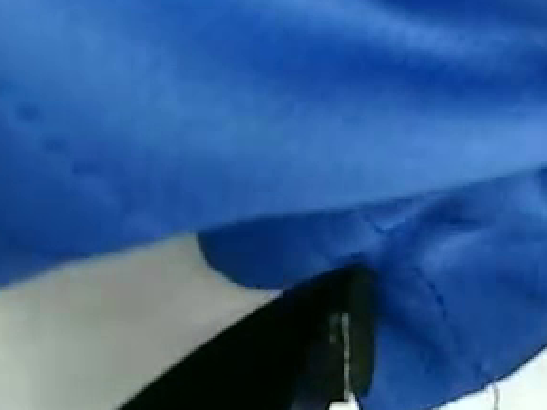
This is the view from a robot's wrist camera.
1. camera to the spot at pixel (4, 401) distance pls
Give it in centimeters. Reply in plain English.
Along the camera's viewing axis, the spot at pixel (4, 401) is 13.4 cm out.
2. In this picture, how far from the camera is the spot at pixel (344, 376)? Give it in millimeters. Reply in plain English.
The spot at pixel (344, 376) lies at roughly 126 mm from the camera.
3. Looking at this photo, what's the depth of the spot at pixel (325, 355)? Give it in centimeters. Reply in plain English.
The spot at pixel (325, 355) appears at a camera distance of 11.8 cm.
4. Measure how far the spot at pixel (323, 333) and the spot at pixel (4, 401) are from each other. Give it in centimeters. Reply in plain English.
The segment joining the spot at pixel (323, 333) and the spot at pixel (4, 401) has a length of 4.9 cm.
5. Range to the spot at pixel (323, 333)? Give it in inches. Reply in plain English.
The distance between the lens and the spot at pixel (323, 333) is 4.6 in.
